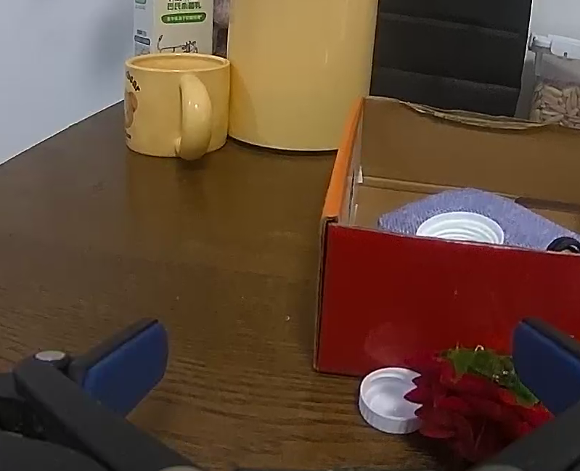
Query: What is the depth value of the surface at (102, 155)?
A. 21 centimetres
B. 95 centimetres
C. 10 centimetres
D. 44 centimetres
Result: D. 44 centimetres
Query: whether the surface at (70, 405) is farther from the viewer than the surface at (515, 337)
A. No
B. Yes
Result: A. No
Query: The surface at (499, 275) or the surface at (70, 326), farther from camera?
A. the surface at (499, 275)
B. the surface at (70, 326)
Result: B. the surface at (70, 326)
